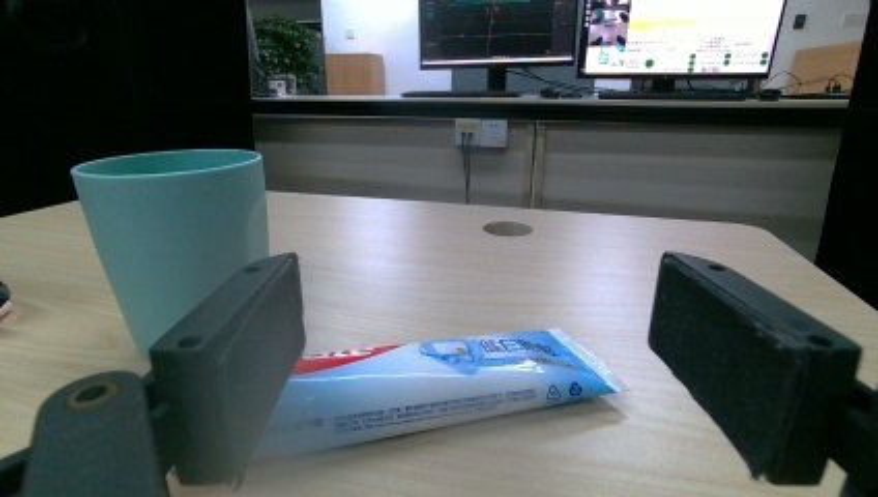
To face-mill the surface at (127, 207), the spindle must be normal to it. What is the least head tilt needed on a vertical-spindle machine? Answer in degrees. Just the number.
87
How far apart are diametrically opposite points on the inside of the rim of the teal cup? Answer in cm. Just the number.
8.2
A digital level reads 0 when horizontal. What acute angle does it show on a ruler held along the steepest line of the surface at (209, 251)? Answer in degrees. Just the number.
84
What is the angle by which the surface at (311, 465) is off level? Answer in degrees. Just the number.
0
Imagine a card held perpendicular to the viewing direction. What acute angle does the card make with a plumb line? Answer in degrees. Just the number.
20
